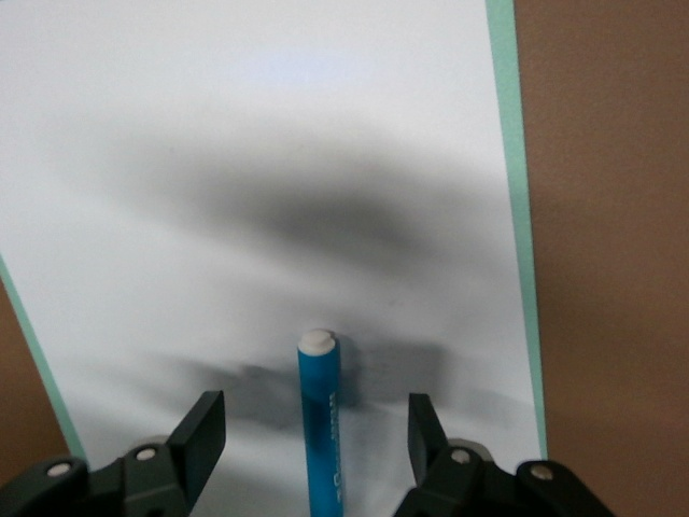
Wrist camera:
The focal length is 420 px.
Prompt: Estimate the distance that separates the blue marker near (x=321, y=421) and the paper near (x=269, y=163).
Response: 10.7 cm

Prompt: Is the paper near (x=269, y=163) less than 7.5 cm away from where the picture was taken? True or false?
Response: False

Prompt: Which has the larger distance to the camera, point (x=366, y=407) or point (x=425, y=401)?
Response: Point (x=366, y=407)

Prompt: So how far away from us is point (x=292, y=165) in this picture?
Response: 16.1 cm

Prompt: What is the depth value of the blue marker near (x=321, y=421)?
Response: 17.4 cm

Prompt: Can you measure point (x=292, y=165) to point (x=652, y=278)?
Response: 15.2 cm

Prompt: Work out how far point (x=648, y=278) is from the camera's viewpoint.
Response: 16.8 cm

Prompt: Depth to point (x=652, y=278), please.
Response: 16.8 cm

